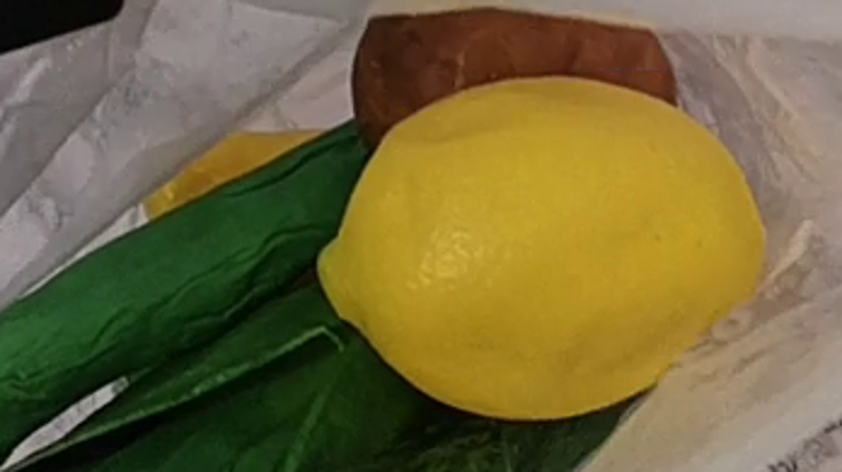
> Is the gripper opening of 4 in wide enough to fit around the lemon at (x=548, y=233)?
yep
> Tell me: right or left, which way does the lemon have to move to be centred across the width of the photo?
left
